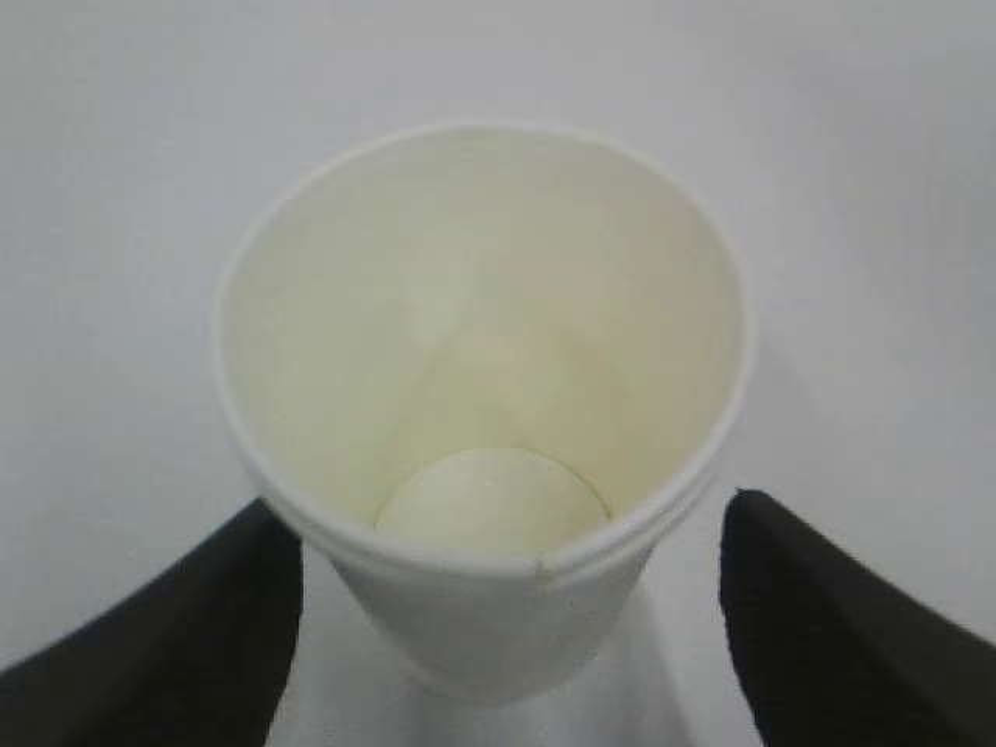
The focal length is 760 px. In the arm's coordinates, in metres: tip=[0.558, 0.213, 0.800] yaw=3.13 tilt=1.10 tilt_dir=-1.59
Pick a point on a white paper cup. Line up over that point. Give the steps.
White paper cup: pixel (484, 469)
Going straight down, the gripper lands at: (509, 671)
Offset right in the image: about -0.005 m
Offset up in the image: about 0.043 m
Image right, in the arm's axes = (cos(yaw), sin(yaw)) = (cos(3.13), sin(3.13)) = (-1.000, 0.012)
Image up, in the arm's axes = (-sin(yaw), cos(yaw)) = (-0.012, -1.000)
Move = offset right * image right + offset up * image up = -0.005 * (-1.000, 0.012) + 0.043 * (-0.012, -1.000) = (0.004, -0.043) m
New position = tip + move = (0.558, 0.213) + (0.004, -0.043) = (0.562, 0.170) m
Length of the move = sqrt(0.004^2 + (-0.043)^2) = 0.043 m
Lined up before moving (within 0.02 m)? 0.043 >= 0.02, so no
